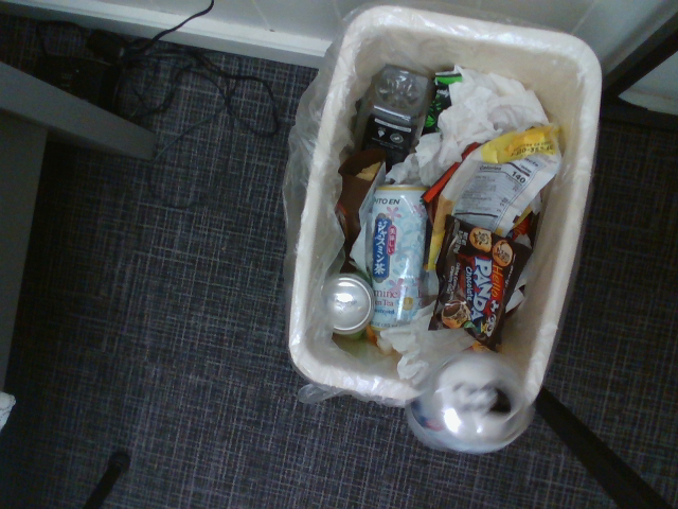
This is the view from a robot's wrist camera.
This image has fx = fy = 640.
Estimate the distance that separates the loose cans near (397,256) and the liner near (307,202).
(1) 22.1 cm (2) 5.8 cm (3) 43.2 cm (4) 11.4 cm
4
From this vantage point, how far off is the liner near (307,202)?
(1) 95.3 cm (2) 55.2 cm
2
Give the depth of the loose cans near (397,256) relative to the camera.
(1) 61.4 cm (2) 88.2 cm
1
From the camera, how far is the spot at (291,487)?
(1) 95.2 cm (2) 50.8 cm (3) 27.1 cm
1
